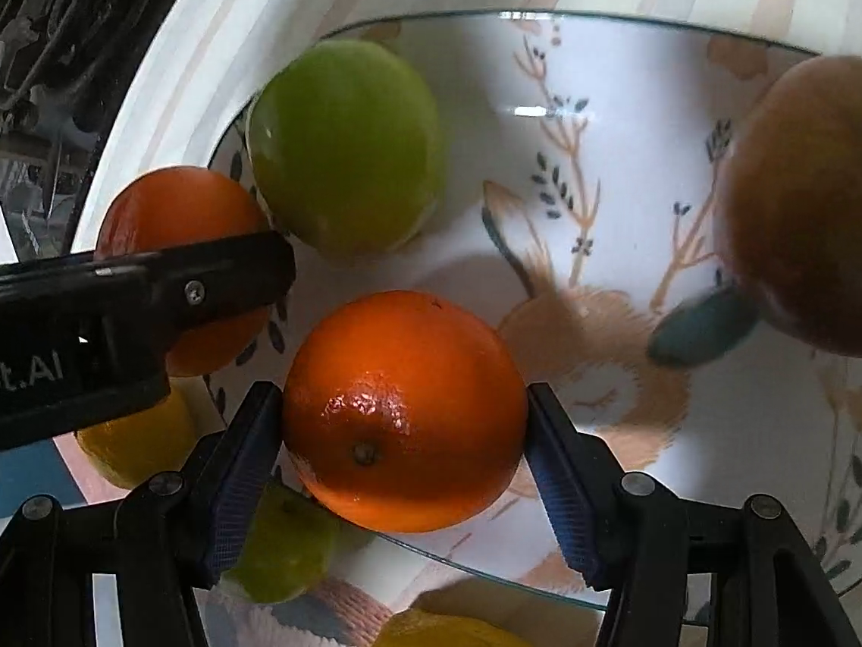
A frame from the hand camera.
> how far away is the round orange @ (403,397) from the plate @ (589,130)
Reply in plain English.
The plate @ (589,130) and the round orange @ (403,397) are 0.092 meters apart.
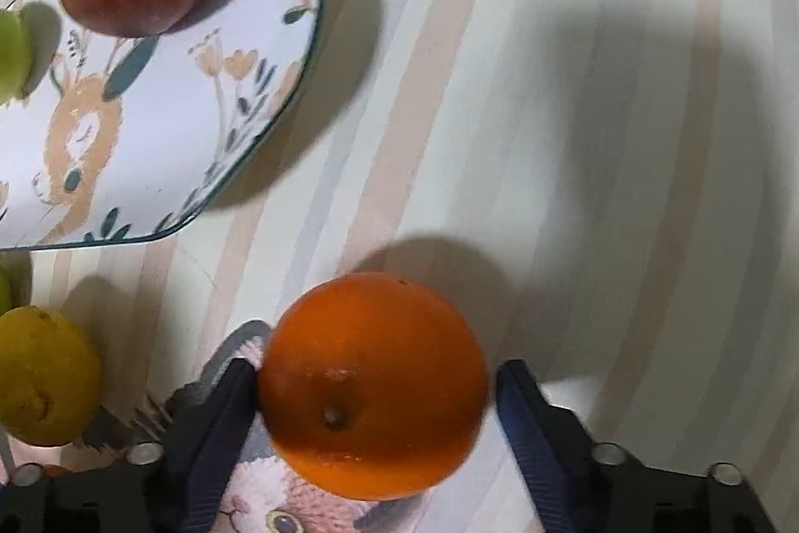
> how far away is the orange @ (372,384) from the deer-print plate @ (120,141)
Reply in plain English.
The deer-print plate @ (120,141) and the orange @ (372,384) are 0.148 meters apart.
